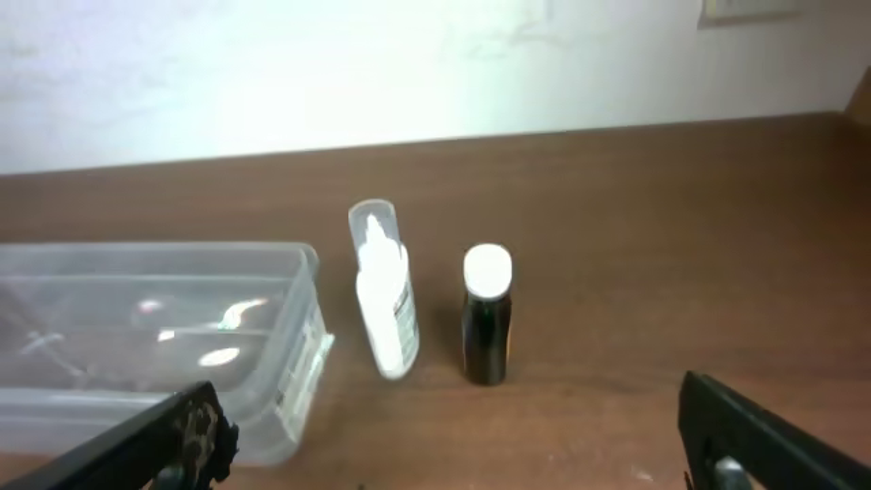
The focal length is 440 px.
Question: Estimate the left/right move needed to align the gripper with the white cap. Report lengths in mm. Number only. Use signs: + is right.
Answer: 34

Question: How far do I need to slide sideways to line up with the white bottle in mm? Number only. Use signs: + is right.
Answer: -32

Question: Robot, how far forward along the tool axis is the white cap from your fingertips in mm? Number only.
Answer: 172

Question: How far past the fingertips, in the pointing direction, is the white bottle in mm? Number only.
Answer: 177

